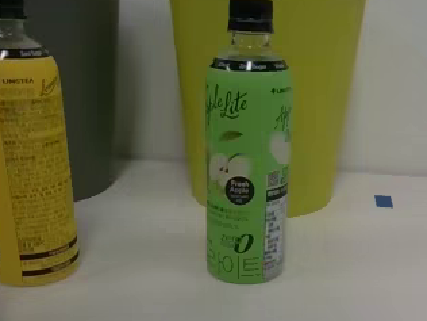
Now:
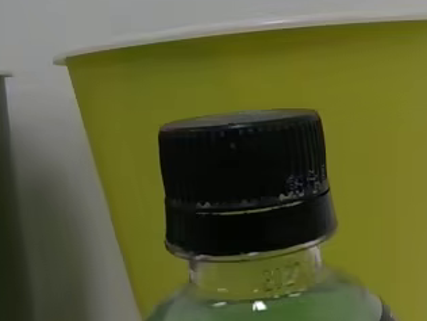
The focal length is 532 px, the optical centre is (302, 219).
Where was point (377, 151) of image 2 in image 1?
[302, 33]
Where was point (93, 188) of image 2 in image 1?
[147, 48]
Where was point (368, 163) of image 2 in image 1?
[297, 38]
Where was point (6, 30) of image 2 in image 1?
out of view
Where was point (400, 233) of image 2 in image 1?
[309, 75]
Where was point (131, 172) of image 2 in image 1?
[192, 28]
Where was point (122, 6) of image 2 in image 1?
out of view
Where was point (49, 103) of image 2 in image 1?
out of view
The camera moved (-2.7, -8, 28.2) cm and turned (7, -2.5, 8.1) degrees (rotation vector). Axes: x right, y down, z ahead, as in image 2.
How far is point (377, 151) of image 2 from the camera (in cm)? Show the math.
In image 1: (302, 33)
Lens distortion: small
With the camera's turn undone = (302, 33) rotated by (-7, 2.5, -8.1) degrees = (304, 103)
Disparity in x = 304 - 377 = -73 px
Pixels from centre = 304 - 302 = 2 px
Depth = (focal length × move right - pixels from centre × move ahead) / disparity = (532 × (-2.7) - 2 × 28.2) / (-73) = (-1436.4 - 56.4) / (-73) = -1492.8 / (-73) = 20.4 cm
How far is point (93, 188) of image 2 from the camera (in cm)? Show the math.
In image 1: (147, 48)
Lens distortion: small
With the camera's turn undone = (147, 48) rotated by (-7, 2.5, -8.1) degrees = (159, 139)
Disparity in x = 159 - 93 = 66 px
Pixels from centre = 159 - 302 = -143 px
Depth = (focal length × move right - pixels from centre × move ahead) / disparity = (532 × (-2.7) - (-143) × 28.2) / 66 = (-1436.4 - (-4032.6)) / 66 = 2596.2 / 66 = 39.3 cm
